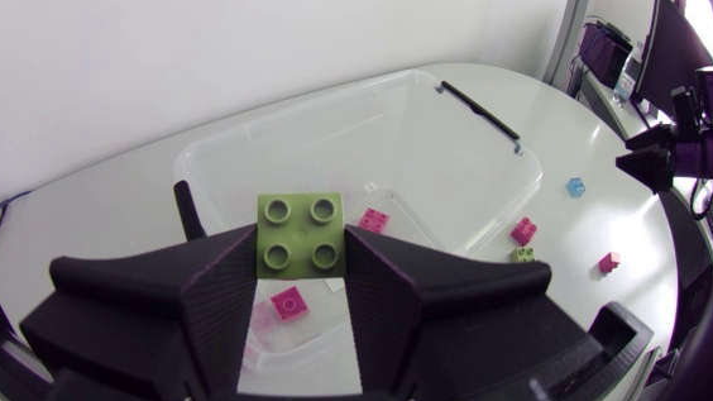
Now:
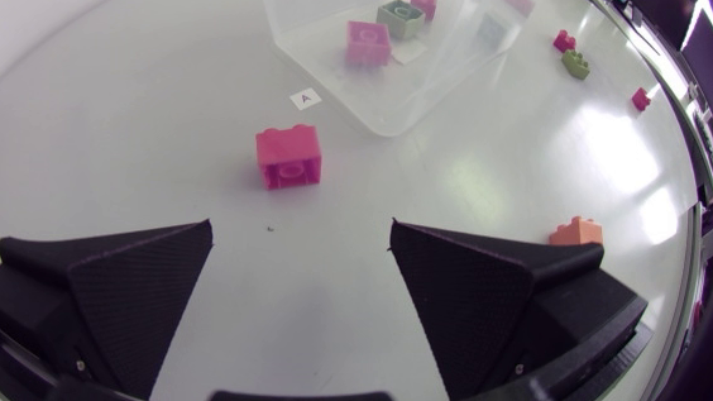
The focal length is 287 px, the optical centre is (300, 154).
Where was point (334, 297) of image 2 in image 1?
out of view
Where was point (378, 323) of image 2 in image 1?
out of view
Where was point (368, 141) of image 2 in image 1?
[289, 348]
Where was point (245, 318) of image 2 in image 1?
out of view
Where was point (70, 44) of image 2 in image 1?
[109, 190]
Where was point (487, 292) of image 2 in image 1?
on the gripper
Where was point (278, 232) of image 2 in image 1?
hidden
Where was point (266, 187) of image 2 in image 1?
hidden
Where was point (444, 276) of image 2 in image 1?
on the gripper
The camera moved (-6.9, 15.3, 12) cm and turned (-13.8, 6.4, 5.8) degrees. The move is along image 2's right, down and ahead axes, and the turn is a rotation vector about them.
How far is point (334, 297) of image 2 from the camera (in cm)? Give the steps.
Match in image 1: out of view, so can't triangulate
Depth by eye ≈ 13.3 cm
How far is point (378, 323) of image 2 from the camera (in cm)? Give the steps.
Match in image 1: out of view, so can't triangulate
Depth by eye ≈ 12.5 cm
